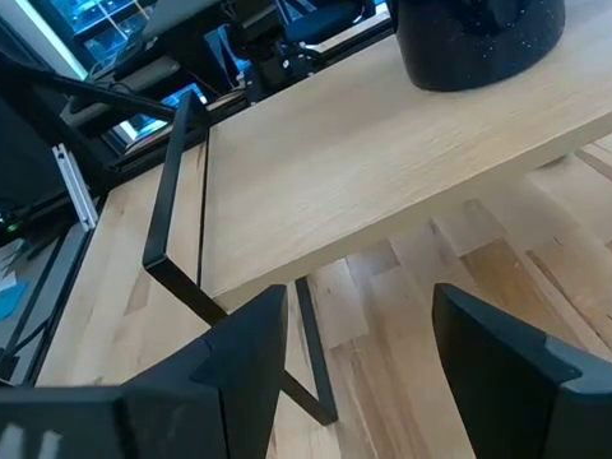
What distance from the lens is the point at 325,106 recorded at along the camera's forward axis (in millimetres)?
284

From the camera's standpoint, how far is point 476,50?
207 mm

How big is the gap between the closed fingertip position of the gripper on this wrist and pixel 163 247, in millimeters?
105

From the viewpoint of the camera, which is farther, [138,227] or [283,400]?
[138,227]

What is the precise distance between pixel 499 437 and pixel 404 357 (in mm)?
230

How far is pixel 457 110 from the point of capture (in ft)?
0.701

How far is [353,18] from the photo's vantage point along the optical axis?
232.1cm

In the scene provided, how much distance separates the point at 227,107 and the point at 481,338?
73.0 cm

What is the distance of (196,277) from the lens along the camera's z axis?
205mm

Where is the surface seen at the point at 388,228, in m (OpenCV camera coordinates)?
(0.037, 0.000, 0.184)

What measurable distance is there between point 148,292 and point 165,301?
0.123 feet

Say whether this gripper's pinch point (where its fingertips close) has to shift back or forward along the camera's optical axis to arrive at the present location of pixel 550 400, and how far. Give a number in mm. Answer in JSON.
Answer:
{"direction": "back", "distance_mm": 51}

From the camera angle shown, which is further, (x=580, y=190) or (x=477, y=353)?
(x=580, y=190)

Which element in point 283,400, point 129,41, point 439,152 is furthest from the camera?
point 129,41

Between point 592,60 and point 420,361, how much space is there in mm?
207

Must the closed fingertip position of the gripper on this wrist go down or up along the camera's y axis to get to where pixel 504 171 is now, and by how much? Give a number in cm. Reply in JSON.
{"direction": "up", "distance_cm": 4.4}

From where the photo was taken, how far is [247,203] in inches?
9.37

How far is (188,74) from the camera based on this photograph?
99.5 centimetres

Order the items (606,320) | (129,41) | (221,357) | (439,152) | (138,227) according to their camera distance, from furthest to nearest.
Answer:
(129,41) → (138,227) → (606,320) → (439,152) → (221,357)

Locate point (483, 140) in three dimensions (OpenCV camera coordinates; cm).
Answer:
(8.2, -4.1, 18.7)

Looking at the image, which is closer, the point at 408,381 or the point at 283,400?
the point at 408,381

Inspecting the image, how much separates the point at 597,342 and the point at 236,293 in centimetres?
21.9

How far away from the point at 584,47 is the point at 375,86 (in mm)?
119

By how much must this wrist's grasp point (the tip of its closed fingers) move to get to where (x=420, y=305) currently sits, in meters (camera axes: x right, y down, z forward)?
(0.073, 0.040, 0.208)

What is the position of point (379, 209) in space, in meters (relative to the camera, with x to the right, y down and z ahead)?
(0.033, -0.009, 0.186)

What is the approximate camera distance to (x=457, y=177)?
0.178 meters

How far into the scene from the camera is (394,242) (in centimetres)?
37.2
